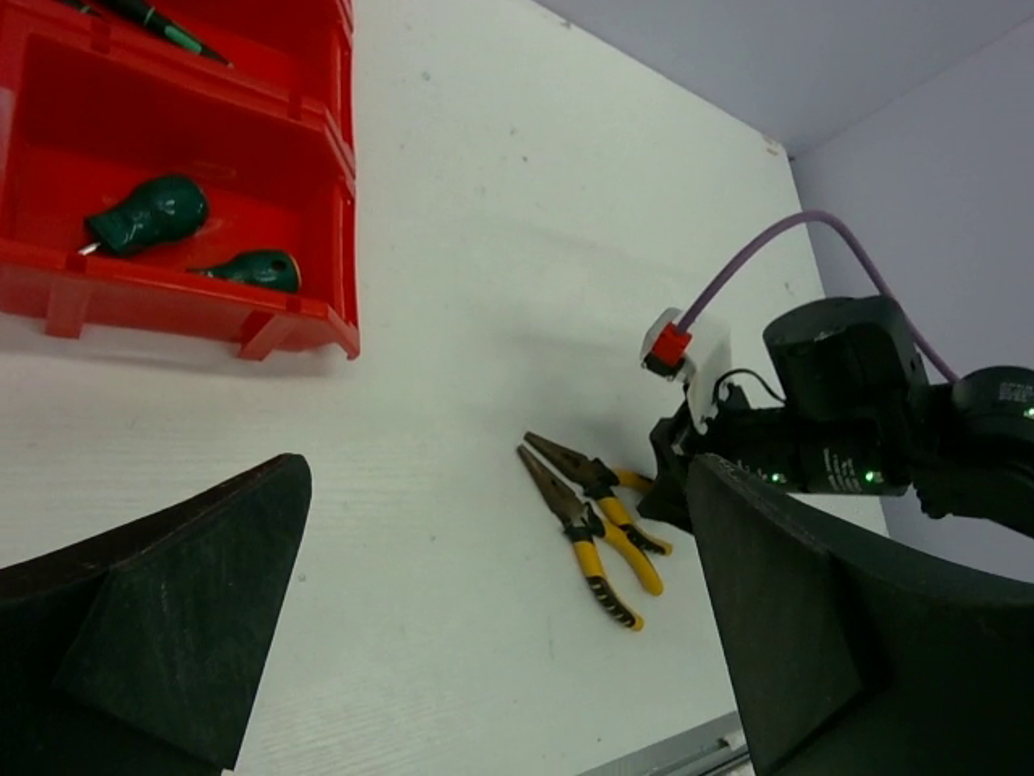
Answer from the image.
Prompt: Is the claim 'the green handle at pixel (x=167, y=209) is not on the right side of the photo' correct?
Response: yes

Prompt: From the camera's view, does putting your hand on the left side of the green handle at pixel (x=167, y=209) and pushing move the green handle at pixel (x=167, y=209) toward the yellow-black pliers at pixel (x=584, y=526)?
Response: yes

